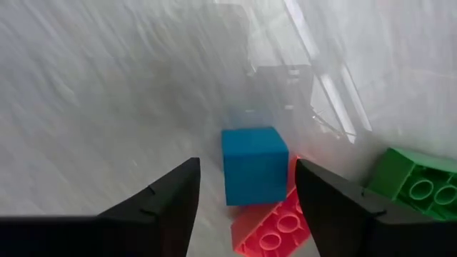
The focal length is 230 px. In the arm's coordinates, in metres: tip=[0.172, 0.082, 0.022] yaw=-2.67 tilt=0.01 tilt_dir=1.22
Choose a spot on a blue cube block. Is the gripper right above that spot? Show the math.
Blue cube block: at (254, 164)
Spot straight below the gripper: (250, 168)
Gap right in the picture: about 0.002 m
Gap up in the picture: about 0.004 m
Picture right, in the arm's axes = (cos(yaw), sin(yaw)) = (cos(-2.67), sin(-2.67)) = (-0.891, -0.454)
Picture up, in the arm's axes = (-sin(yaw), cos(yaw)) = (0.454, -0.891)
Move = gap right * picture right + gap up * picture up = 0.002 * (-0.891, -0.454) + 0.004 * (0.454, -0.891) = (0.000, -0.004) m
New position = tip + move = (0.172, 0.082) + (0.000, -0.004) = (0.172, 0.078) m
Length of the move = sqrt(0.000^2 + (-0.004)^2) = 0.004 m
Lined up (within 0.02 m)? 0.004 < 0.02, so yes
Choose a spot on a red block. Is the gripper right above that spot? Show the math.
Red block: at (275, 228)
Spot straight below the gripper: (250, 168)
Gap right in the picture: about 0.017 m
Gap up in the picture: about -0.046 m
Picture right, in the arm's axes = (cos(yaw), sin(yaw)) = (cos(-2.67), sin(-2.67)) = (-0.891, -0.454)
Picture up, in the arm's axes = (-sin(yaw), cos(yaw)) = (0.454, -0.891)
Move = gap right * picture right + gap up * picture up = 0.017 * (-0.891, -0.454) + (-0.046) * (0.454, -0.891) = (-0.036, 0.033) m
New position = tip + move = (0.172, 0.082) + (-0.036, 0.033) = (0.136, 0.115) m
Length of the move = sqrt((-0.036)^2 + 0.033^2) = 0.049 m
Lined up (within 0.02 m)? 0.049 >= 0.02, so no
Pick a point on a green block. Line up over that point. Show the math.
Green block: at (421, 181)
Spot straight below the gripper: (250, 168)
Gap right in the picture: about 0.095 m
Gap up in the picture: about -0.015 m
Picture right, in the arm's axes = (cos(yaw), sin(yaw)) = (cos(-2.67), sin(-2.67)) = (-0.891, -0.454)
Picture up, in the arm's axes = (-sin(yaw), cos(yaw)) = (0.454, -0.891)
Move = gap right * picture right + gap up * picture up = 0.095 * (-0.891, -0.454) + (-0.015) * (0.454, -0.891) = (-0.091, -0.030) m
New position = tip + move = (0.172, 0.082) + (-0.091, -0.030) = (0.081, 0.052) m
Length of the move = sqrt((-0.091)^2 + (-0.030)^2) = 0.096 m
Lined up already (within 0.02 m)? 0.096 >= 0.02, so no
